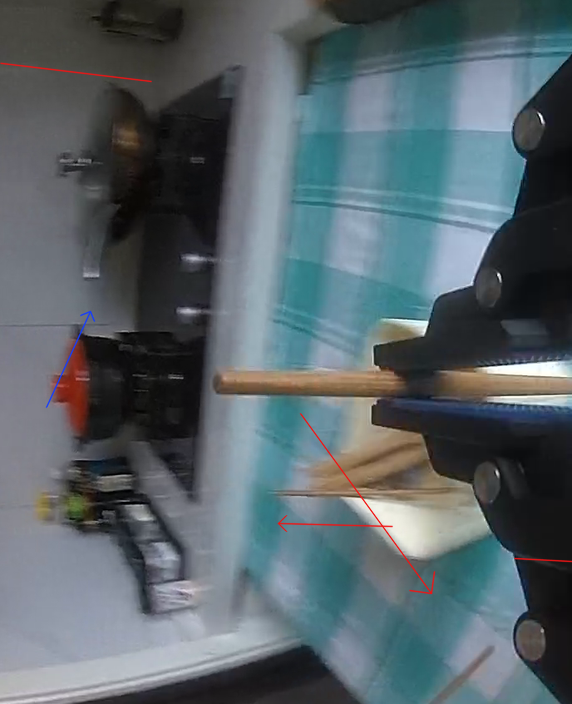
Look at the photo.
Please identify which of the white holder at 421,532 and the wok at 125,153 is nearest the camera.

the white holder

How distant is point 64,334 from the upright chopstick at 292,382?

1140 mm

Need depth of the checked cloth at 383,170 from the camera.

557 mm

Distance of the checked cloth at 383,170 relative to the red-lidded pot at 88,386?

620 mm

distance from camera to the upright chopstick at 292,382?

131 mm

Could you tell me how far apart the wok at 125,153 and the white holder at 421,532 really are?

700 mm

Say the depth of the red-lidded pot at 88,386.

866 mm

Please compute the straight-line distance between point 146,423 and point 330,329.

496 mm

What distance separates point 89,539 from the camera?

1089 mm

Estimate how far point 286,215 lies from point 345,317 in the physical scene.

194 mm

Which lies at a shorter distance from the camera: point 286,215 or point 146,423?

point 286,215

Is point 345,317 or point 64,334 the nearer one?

point 345,317

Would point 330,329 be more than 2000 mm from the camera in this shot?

no

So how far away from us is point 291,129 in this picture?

685 mm

